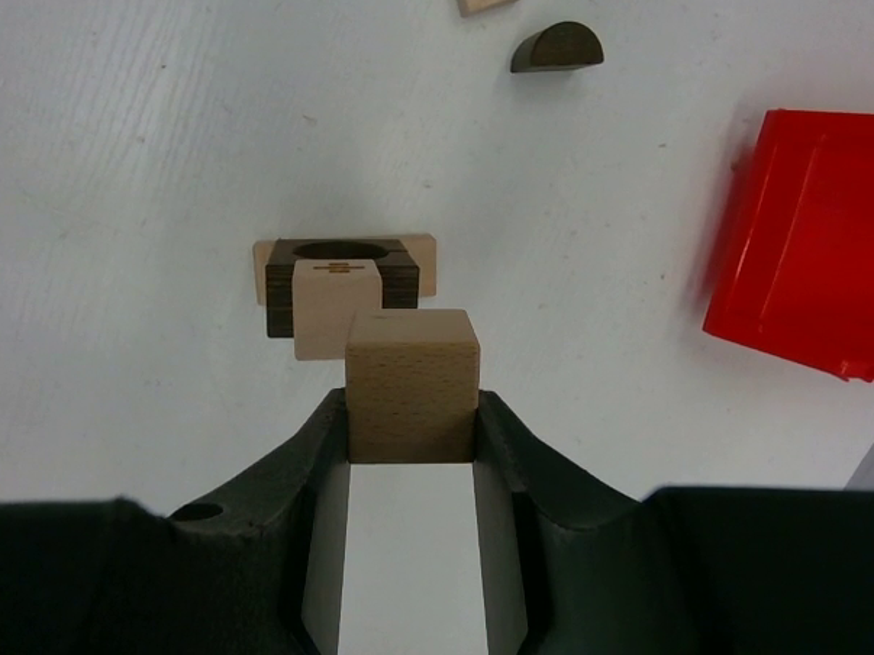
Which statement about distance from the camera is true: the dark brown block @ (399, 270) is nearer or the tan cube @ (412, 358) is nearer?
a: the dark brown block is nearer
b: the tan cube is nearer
b
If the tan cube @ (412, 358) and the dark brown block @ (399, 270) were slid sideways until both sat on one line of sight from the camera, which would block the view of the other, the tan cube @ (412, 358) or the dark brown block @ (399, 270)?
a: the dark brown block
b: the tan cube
b
